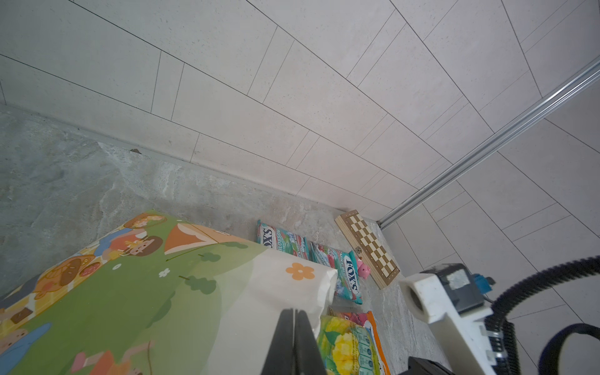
<question>Of the two, the spot at pixel (286,210) and the spot at pixel (197,48), which is closest to the camera?</question>
<answer>the spot at pixel (197,48)</answer>
<question>Is it the spot at pixel (297,63) or the spot at pixel (258,16) that's closer to the camera?</question>
<answer>the spot at pixel (258,16)</answer>
<question>For this image, determine the depth of the spot at pixel (48,278).</question>
<answer>18.4 cm</answer>
<question>camera distance: the spot at pixel (414,33) less than the spot at pixel (312,159)? Return a boolean.</question>
<answer>true</answer>
<question>How far apart are the spot at pixel (414,33) and the spot at pixel (286,210) in real space, point to point?</question>
<answer>46.1 cm</answer>
<question>How far are the spot at pixel (48,278) and the spot at pixel (197,48) from each other?</question>
<answer>36.3 cm</answer>
<question>Say how far the spot at pixel (297,63) is from the spot at pixel (312,159).</question>
<answer>24.1 cm</answer>
